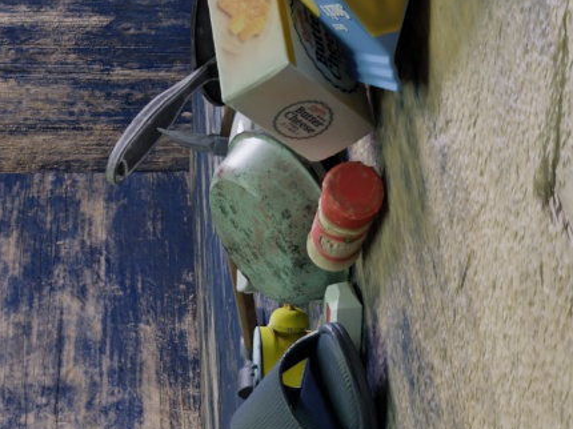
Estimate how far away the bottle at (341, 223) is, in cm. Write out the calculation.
Opposite edges: (365, 163), (320, 268)
Real size ≈ 8.0 cm
Size in pixels = √((365 - 320)² + (268 - 163)²) = 114 px
Focal length ≈ 1220 px
Depth = focal length × real size / size in pixels = 1220 × 8.0 / 114 = 85.6 cm
